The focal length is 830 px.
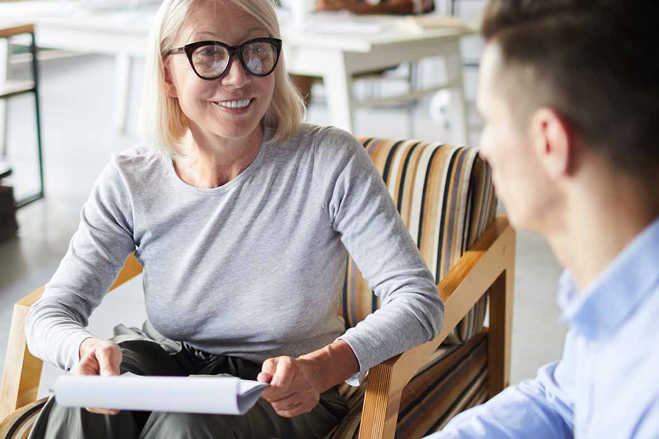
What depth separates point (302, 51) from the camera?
3824mm

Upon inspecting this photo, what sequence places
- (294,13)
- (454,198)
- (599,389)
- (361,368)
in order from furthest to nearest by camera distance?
(294,13), (454,198), (361,368), (599,389)

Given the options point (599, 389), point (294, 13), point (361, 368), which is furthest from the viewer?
point (294, 13)

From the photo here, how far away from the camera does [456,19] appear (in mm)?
4494

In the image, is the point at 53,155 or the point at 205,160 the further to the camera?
the point at 53,155

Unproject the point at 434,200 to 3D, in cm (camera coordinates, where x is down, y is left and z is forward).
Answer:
(-4, -24, 188)

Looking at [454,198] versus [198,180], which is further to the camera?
[454,198]

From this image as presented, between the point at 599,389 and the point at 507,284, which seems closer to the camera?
the point at 599,389

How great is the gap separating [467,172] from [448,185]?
52 millimetres

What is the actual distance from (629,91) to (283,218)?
89cm

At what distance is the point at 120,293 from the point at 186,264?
1682mm

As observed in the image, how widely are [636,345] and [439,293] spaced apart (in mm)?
855

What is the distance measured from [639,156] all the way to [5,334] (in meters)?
2.50

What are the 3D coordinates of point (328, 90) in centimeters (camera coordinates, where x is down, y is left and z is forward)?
(-59, 1, 384)

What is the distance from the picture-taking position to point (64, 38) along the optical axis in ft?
14.3

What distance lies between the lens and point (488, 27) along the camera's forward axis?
0.75 metres

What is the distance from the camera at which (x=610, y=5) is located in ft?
2.19

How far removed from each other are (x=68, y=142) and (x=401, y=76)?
210cm

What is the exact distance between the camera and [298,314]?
1.51 meters

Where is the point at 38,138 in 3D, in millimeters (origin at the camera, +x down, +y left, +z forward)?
(-388, 1393, 3957)

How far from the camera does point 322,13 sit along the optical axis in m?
4.77

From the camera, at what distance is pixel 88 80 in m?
7.23

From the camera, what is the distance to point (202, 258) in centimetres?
151
